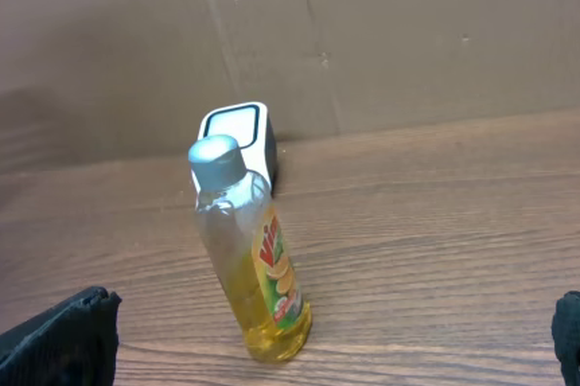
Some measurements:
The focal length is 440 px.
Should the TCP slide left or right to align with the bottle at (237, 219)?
Left
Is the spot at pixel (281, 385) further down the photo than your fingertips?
Yes
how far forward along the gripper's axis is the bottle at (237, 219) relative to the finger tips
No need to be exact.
6 in
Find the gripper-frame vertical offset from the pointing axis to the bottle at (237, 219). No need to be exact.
Down by 3 in
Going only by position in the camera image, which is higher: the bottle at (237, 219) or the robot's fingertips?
The bottle at (237, 219)
